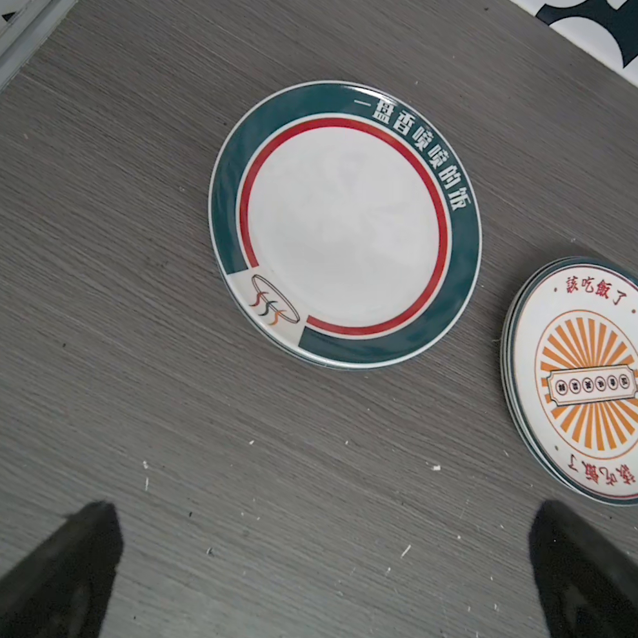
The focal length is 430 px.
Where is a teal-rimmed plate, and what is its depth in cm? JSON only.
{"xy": [344, 223], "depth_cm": 32.5}
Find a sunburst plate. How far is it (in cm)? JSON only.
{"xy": [598, 381], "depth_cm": 35.4}
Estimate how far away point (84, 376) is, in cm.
28.6
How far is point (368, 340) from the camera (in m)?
0.295
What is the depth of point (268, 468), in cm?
29.9
